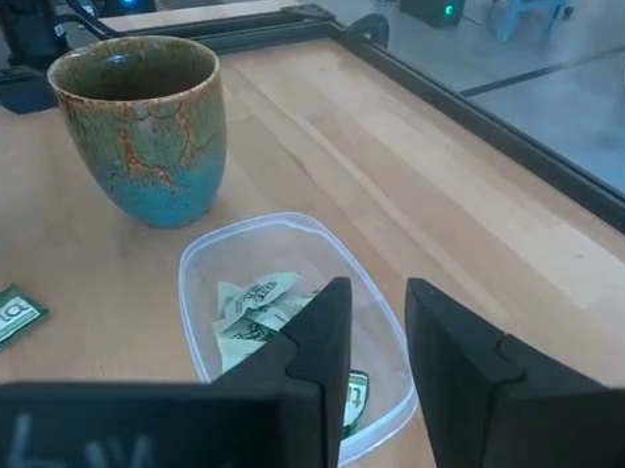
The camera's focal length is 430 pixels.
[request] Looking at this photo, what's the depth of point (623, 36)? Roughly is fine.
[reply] Approx. 263 centimeters.
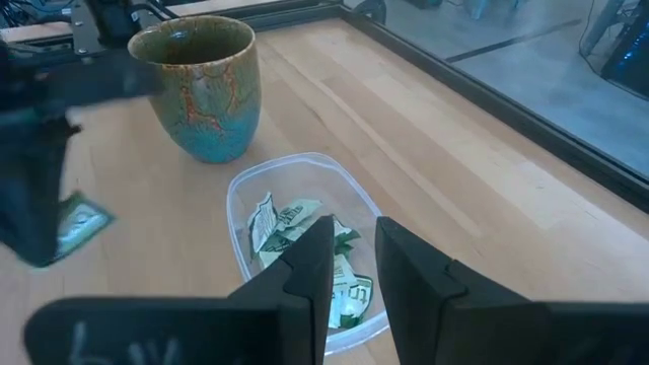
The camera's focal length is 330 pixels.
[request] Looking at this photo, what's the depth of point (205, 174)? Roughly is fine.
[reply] Approx. 32 centimeters.
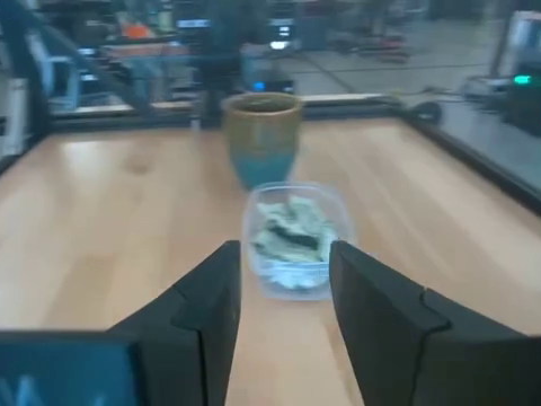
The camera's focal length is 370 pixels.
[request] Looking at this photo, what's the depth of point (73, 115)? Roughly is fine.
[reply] Approx. 73 centimeters.
